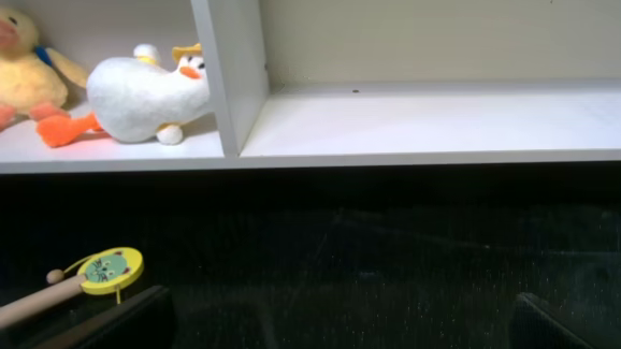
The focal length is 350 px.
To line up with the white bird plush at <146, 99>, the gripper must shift left.
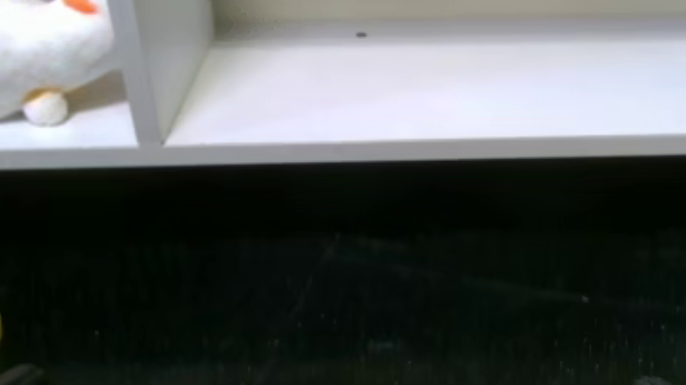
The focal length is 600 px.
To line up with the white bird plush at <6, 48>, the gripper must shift left.
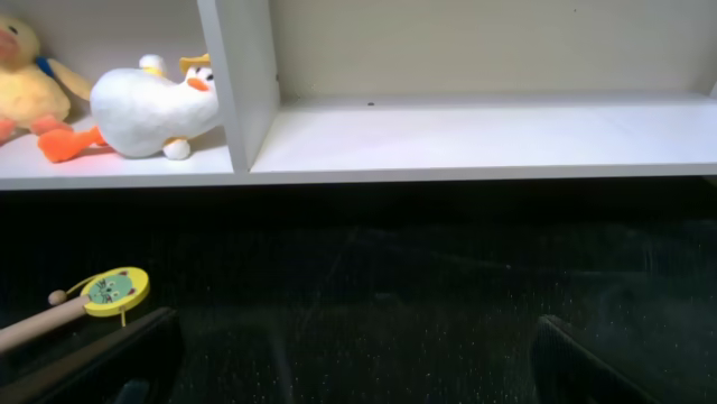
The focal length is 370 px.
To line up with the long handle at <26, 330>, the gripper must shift left.
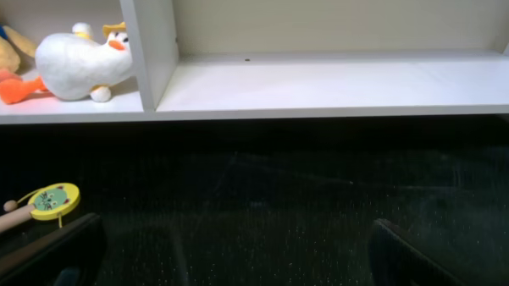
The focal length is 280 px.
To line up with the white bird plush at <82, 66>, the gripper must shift left.
